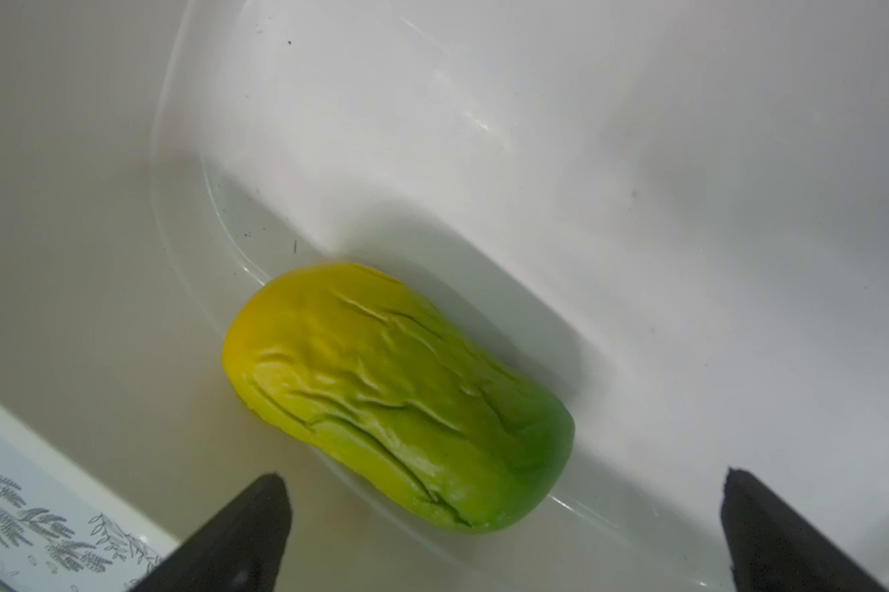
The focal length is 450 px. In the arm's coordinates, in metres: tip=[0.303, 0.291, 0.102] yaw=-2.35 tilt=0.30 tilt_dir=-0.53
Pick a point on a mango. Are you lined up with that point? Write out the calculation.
Mango: at (347, 359)
Spot straight below the gripper: (515, 359)
Gap right in the image ≈ -0.051 m
Gap up in the image ≈ 0.010 m
Image right, in the arm's axes = (cos(yaw), sin(yaw)) = (cos(-2.35), sin(-2.35)) = (-0.703, -0.711)
Image up, in the arm's axes = (-sin(yaw), cos(yaw)) = (0.711, -0.703)
Move = gap right × image right + gap up × image up = -0.051 × (-0.703, -0.711) + 0.010 × (0.711, -0.703) = (0.043, 0.029) m
New position = tip + move = (0.303, 0.291) + (0.043, 0.029) = (0.346, 0.320) m
Distance to move = √(0.043² + 0.029²) = 0.052 m
Lined up (within 0.02 m)? 0.052 ≥ 0.02, so no
